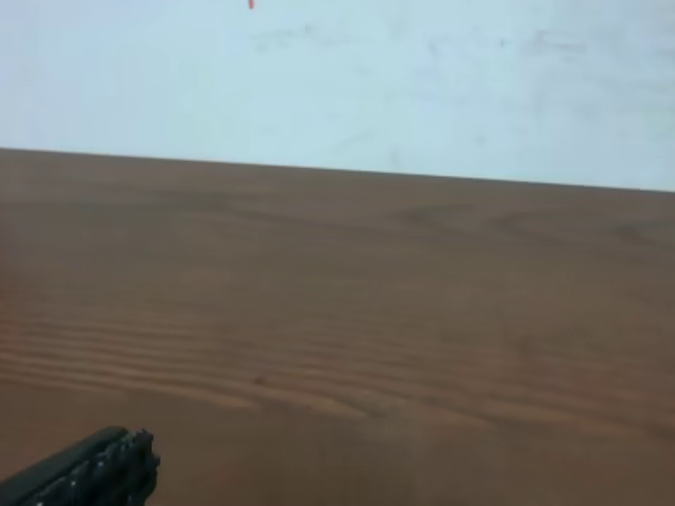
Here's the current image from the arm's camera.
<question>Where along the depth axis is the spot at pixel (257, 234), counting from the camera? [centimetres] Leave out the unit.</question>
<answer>51.0</answer>
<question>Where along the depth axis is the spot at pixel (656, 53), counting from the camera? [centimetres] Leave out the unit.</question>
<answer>50.3</answer>
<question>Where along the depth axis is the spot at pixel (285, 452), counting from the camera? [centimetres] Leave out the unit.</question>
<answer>30.4</answer>
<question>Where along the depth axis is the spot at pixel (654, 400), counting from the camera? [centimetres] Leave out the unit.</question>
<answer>31.5</answer>
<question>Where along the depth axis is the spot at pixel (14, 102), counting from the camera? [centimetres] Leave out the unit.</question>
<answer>67.2</answer>
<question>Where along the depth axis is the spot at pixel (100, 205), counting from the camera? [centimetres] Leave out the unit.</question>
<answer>57.1</answer>
